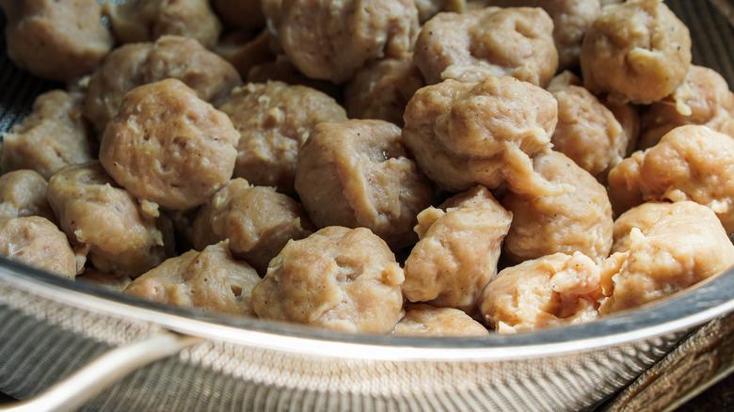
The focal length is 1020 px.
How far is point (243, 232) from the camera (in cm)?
24.1
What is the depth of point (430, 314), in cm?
23.2
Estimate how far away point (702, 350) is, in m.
0.217
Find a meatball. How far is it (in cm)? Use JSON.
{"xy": [482, 133], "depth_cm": 23.0}
